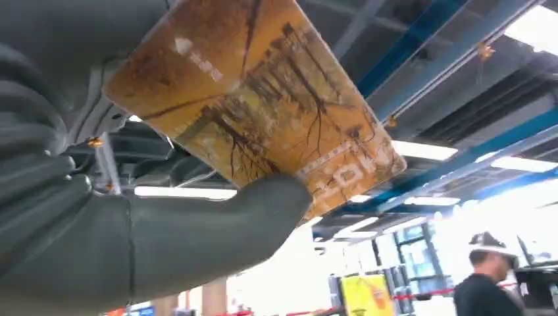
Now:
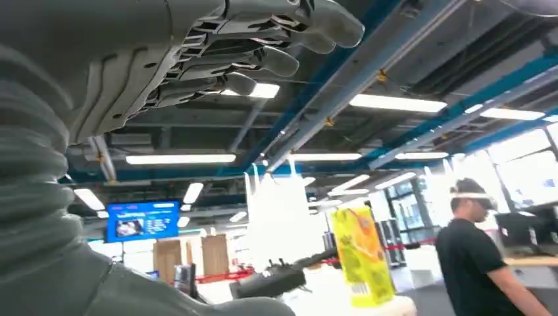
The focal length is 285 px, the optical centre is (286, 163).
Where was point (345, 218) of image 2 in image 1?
[359, 288]
